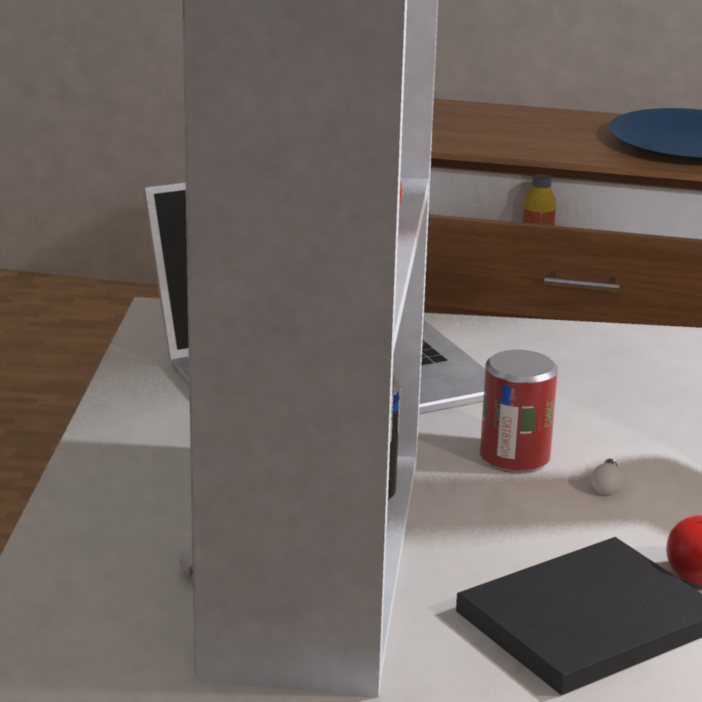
[request] depth of the can at pixel [518, 411]
Reply in plain English.
[reply] The depth of the can at pixel [518, 411] is 5.5 feet.
[request] Has the bulb at pixel [607, 477] got more than 4 feet of space between it and the camera? Yes or no?
[reply] yes
[request] Tell me the distance from the viewpoint to the box at pixel [585, 613]. Reply in plain English.
[reply] The box at pixel [585, 613] lies at roughly 4.7 feet from the camera.
[request] For the spot at pixel [81, 275] and the spot at pixel [312, 587], whose distance to the camera is larger? Reply in plain English.
[reply] Between the spot at pixel [312, 587] and the spot at pixel [81, 275], the one that lies farther from the camera is the spot at pixel [81, 275].
[request] Estimate depth: the spot at pixel [580, 5]. Reply in plain English.
[reply] Along the camera's viewing axis, the spot at pixel [580, 5] is 11.7 feet out.
[request] Estimate the camera's range to the spot at pixel [21, 1]. Reply in plain English.
[reply] The z-distance from the camera to the spot at pixel [21, 1] is 12.6 feet.
